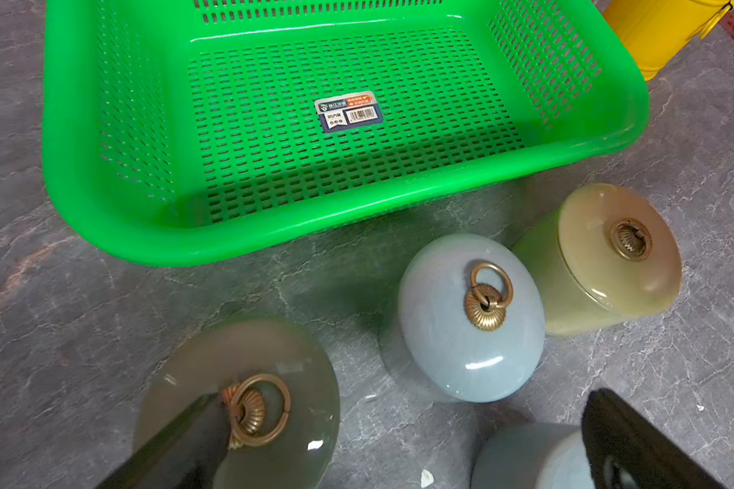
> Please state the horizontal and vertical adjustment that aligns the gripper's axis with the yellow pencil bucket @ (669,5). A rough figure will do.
26 cm to the right; 8 cm up
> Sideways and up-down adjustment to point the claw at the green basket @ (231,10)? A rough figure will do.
15 cm to the left; 8 cm up
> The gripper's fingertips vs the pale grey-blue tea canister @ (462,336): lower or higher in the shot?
lower
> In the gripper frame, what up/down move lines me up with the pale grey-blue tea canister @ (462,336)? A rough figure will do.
5 cm down
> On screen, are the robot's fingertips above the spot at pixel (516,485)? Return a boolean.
true
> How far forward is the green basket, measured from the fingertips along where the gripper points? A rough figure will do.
30 cm
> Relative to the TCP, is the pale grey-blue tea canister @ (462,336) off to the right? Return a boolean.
true
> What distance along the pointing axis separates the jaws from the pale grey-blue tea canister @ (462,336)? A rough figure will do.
7 cm
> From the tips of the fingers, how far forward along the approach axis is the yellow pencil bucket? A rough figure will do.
34 cm
